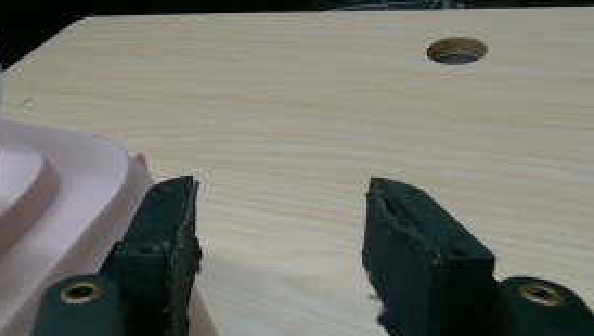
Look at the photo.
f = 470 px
Operator: Do you think the point at x=328, y=5 or the point at x=16, y=220 is closer to the camera?
a. the point at x=328, y=5
b. the point at x=16, y=220
Robot: b.
Operator: Is the point at x=493, y=330 nearer to the camera than the point at x=74, y=265, or the other way round?
a. the point at x=74, y=265
b. the point at x=493, y=330
Robot: b.
Operator: Please compare the point at x=330, y=176 and the point at x=452, y=220 and say which is nearer to the camera.
a. the point at x=452, y=220
b. the point at x=330, y=176
Robot: a.
Operator: how far away is the point at x=493, y=330 from the point at x=328, y=5
a. 107.2 cm
b. 53.1 cm
c. 216.6 cm
d. 26.3 cm
Robot: c.
Operator: Distance, the point at x=16, y=220 to the point at x=330, y=176?
a. 24.3 cm
b. 14.8 cm
Robot: a.
Operator: Find the distance between the point at x=308, y=168 and the camera.
a. 35.0 cm
b. 59.6 cm
Robot: a.
